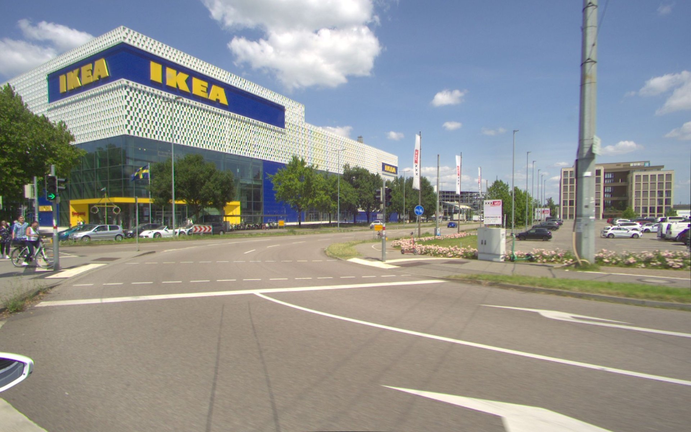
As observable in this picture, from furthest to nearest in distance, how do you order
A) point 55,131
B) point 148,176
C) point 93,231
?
point 148,176
point 55,131
point 93,231

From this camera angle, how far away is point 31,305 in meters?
6.90

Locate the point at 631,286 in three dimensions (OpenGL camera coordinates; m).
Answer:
(6.33, -1.35, -7.81)

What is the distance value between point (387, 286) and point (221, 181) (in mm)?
46378

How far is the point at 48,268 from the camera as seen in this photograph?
12.5 metres

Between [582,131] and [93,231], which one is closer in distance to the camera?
[582,131]

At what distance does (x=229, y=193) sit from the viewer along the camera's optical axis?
2081 inches

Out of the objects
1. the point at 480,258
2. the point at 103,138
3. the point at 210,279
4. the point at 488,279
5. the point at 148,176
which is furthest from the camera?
the point at 103,138

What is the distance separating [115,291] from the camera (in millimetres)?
8302

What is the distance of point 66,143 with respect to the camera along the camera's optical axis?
148 ft

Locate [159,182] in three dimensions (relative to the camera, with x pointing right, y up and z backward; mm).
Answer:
(-24527, 5083, -46533)

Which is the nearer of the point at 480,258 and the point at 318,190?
the point at 480,258

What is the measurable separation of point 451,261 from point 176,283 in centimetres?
1060

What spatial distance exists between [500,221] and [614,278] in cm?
5740

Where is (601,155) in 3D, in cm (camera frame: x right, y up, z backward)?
(785, 198, -1084)

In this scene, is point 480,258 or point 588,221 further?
point 480,258

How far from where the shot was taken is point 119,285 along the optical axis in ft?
30.1

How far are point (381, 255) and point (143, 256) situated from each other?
1213 cm

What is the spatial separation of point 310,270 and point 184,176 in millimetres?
40427

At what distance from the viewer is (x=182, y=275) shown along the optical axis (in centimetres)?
1109

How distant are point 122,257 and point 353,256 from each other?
1127cm

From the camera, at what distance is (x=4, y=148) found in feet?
128

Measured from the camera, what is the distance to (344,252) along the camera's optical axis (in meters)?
19.3
